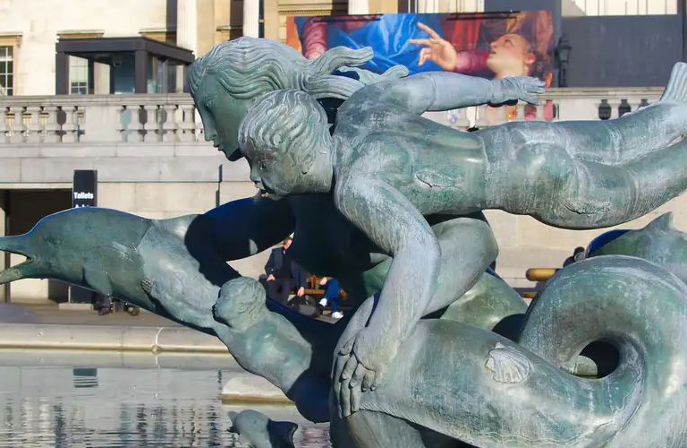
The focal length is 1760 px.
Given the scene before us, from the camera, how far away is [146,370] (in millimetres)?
15901

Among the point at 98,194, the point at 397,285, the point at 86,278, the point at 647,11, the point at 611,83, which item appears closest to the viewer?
the point at 397,285

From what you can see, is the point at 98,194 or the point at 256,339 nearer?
the point at 256,339

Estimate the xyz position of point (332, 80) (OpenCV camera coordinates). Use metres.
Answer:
(-0.04, -0.55, 6.79)

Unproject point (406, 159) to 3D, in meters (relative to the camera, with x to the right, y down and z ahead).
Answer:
(0.22, -0.22, 6.12)

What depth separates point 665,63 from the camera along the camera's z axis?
5036cm

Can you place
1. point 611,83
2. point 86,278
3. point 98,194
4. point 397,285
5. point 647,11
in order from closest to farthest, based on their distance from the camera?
point 397,285 < point 86,278 < point 98,194 < point 611,83 < point 647,11

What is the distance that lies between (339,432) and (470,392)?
0.65 metres

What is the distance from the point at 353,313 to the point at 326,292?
17.8 meters

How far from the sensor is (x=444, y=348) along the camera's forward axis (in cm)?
603

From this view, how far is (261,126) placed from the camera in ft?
20.0

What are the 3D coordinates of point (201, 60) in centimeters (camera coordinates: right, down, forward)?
(-55, -63, 682)

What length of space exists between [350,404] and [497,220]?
2273 centimetres

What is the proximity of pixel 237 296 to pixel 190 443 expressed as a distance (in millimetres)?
4791

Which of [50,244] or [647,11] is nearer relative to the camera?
[50,244]

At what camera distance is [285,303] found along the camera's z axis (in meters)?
24.2

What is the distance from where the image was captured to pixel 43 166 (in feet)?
100

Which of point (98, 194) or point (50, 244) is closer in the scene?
point (50, 244)

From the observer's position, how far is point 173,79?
1486 inches

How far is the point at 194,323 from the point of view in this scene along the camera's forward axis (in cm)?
709

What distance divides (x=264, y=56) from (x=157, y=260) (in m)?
0.94

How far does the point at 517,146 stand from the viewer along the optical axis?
6.25m

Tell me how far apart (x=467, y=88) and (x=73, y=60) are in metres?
60.7
